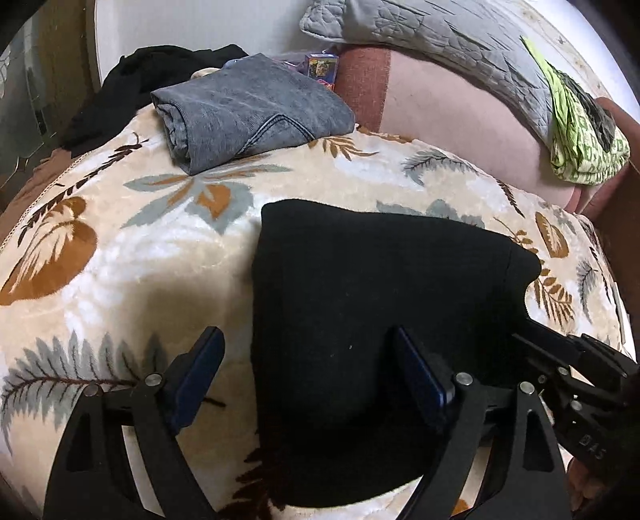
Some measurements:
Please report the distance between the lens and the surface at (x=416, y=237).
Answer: about 0.120 metres
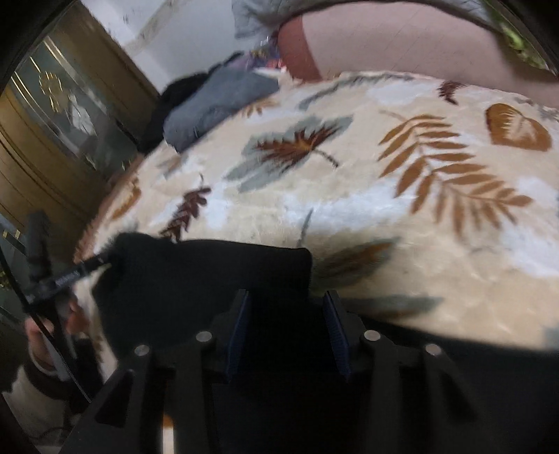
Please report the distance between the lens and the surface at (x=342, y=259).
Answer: about 0.144 metres
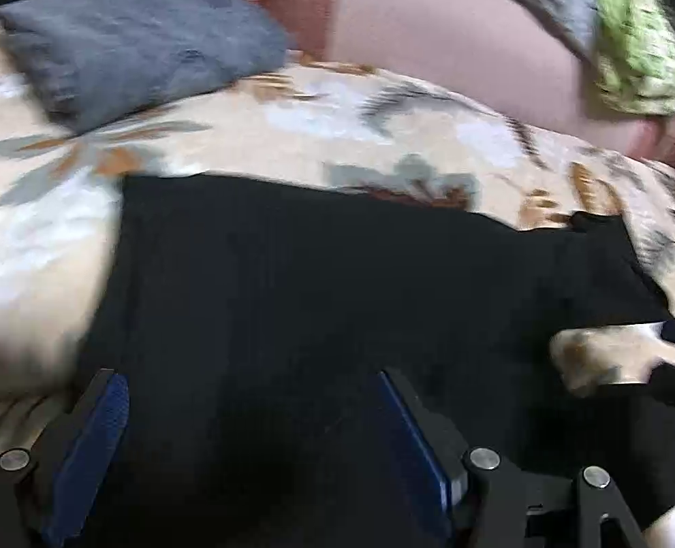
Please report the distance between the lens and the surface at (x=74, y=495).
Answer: about 0.063 metres
